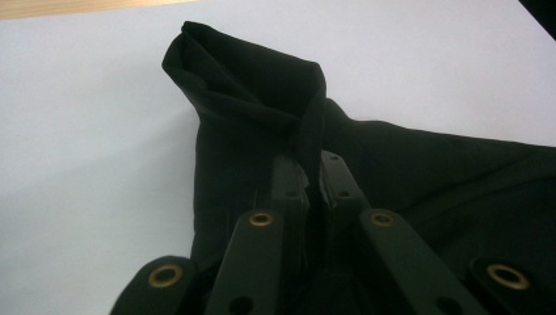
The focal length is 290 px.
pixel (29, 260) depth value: 0.137m
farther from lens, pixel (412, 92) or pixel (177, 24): pixel (412, 92)
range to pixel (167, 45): 0.209m
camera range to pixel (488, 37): 0.335m
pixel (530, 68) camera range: 0.332m
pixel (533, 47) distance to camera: 0.353m
